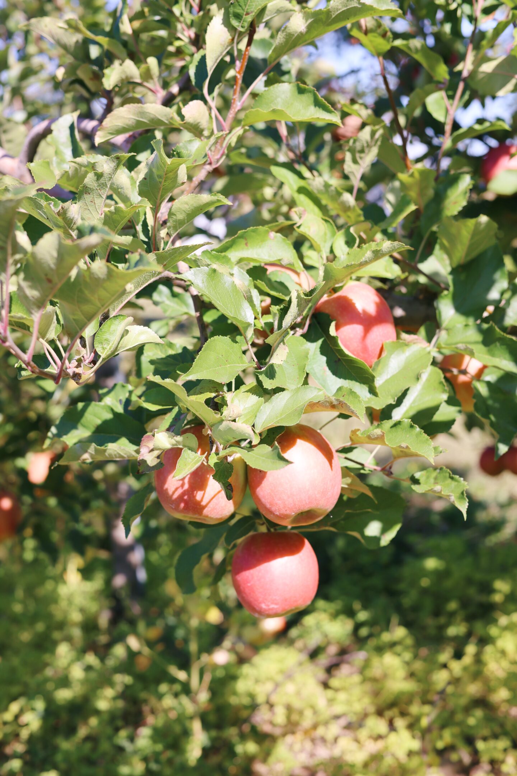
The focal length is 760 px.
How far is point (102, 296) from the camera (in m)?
0.441
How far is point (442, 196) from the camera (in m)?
0.663
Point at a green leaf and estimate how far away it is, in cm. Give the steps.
Pixel: (367, 517)
Edges: (301, 529), (405, 511)
Span in pixels = sqrt((405 - 301)**2 + (529 - 511)**2) = 106 px
Real span ~ 8.5 cm
Distance from the camera = focal length * real span / span in pixels = 760 * 8.5 / 106 = 60.9 cm
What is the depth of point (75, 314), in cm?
45.2
